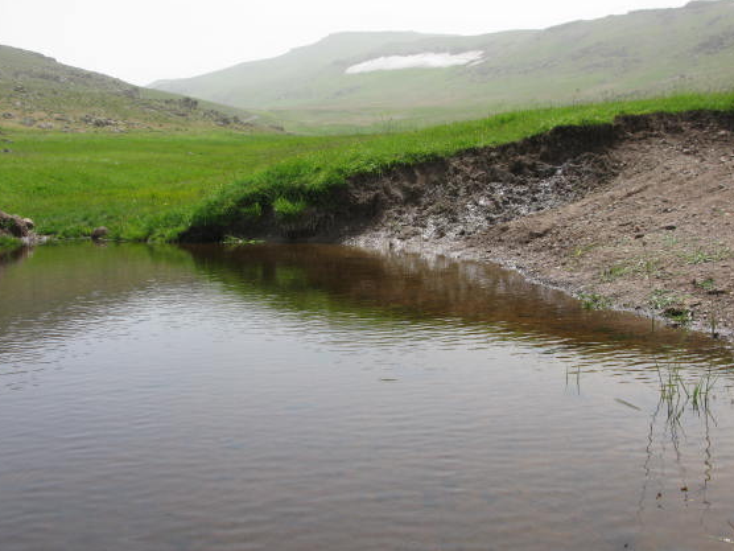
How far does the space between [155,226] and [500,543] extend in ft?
102

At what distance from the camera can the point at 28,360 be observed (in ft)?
38.5

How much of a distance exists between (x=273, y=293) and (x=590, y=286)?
8.13 meters

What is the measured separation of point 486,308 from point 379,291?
3.52 m

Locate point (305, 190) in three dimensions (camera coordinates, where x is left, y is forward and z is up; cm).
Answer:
(283, 3073, 389)

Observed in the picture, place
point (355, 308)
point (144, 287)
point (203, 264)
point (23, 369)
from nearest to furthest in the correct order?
point (23, 369), point (355, 308), point (144, 287), point (203, 264)

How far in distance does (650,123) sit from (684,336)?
63.4ft

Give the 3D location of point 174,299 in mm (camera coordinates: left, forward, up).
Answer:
(5041, 17394, -623)

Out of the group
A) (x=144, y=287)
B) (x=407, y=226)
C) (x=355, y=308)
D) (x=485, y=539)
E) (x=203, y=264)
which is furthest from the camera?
(x=407, y=226)

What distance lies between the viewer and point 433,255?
24.7 m

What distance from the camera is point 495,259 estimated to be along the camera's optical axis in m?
22.4

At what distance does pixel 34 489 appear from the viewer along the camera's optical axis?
6.67 m

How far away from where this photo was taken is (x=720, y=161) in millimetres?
23826

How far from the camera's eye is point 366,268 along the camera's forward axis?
2174 centimetres

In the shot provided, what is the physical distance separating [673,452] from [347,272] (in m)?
14.5

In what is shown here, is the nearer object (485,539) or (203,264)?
(485,539)

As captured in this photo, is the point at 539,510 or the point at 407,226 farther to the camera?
the point at 407,226

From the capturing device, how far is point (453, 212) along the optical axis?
92.3 ft

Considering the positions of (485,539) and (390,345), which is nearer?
(485,539)

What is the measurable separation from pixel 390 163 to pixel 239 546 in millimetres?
26419

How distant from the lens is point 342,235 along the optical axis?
97.5ft

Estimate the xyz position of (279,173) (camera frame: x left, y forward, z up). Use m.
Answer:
(4.21, 31.91, 4.86)

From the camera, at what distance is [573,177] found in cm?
2757
